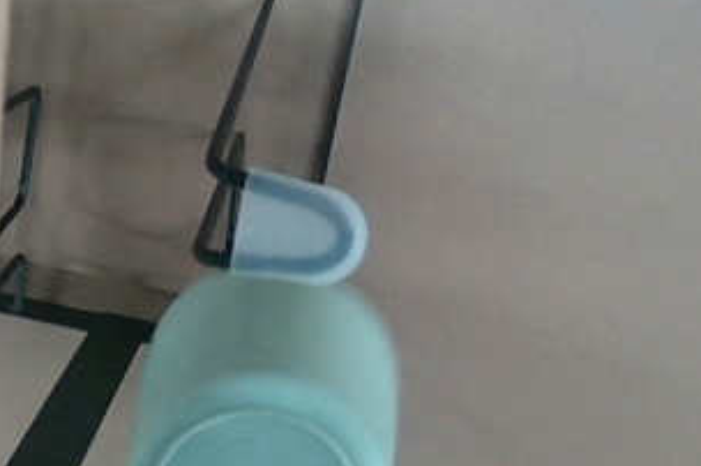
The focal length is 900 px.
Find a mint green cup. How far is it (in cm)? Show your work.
Position in the image: (268, 395)
Endpoints: (135, 439), (392, 465)
Size in the image = sqrt((392 - 135)^2 + (465 - 439)^2) = 258 px
Physical size ≈ 5.9 cm
Depth = focal length * physical size / size in the image = 900 * 5.9 / 258 = 20.6 cm
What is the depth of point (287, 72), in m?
0.303
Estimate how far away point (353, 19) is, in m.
0.294
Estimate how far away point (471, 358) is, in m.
0.341
